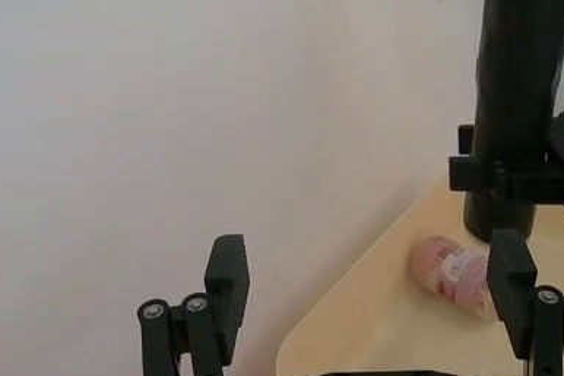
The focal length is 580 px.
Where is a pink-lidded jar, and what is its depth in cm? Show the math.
Position in the image: (447, 269)
Opposite edges: (447, 299), (472, 251)
Span in the image = √((472 − 447)² + (299 − 251)²) = 54 px
Physical span ≈ 4.7 cm
Depth = focal length × physical span ÷ span in the image = 580 × 4.7 ÷ 54 = 50.5 cm
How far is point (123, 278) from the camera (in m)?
0.281
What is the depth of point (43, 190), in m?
0.233
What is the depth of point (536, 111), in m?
0.283
